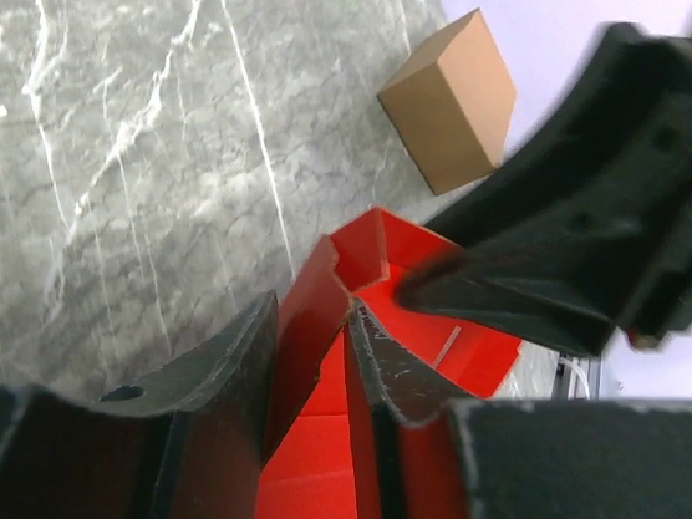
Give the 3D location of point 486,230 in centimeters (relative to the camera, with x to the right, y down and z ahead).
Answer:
(5.9, -1.2, 20.9)

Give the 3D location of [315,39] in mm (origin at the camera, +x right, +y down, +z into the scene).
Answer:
(-20, -143, 311)

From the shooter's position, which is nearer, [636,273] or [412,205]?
[636,273]

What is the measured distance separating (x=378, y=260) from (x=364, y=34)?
28.3 centimetres

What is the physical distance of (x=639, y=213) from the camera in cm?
14.8

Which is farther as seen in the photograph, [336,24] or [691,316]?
[336,24]

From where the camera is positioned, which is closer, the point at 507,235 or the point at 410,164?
the point at 507,235

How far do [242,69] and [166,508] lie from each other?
8.94 inches

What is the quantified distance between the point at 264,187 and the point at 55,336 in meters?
0.12

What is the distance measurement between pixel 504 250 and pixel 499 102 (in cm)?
28.8

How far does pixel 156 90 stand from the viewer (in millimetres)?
199

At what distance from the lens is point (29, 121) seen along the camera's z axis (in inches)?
6.07

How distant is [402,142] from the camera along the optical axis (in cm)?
37.0

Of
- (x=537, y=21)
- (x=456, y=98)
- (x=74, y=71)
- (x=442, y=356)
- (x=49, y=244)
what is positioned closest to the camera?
(x=49, y=244)

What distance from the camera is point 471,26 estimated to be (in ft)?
1.36

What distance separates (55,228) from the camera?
15.2cm

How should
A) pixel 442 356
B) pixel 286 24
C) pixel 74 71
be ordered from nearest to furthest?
pixel 74 71 → pixel 442 356 → pixel 286 24

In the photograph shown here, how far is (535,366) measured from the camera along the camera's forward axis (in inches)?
18.67

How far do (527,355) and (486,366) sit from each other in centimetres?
21.9

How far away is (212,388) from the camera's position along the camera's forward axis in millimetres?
79

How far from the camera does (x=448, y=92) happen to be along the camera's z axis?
13.13 inches

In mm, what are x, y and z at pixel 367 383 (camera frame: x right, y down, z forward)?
(4, 21, 84)

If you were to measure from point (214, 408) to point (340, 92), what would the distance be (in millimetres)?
274
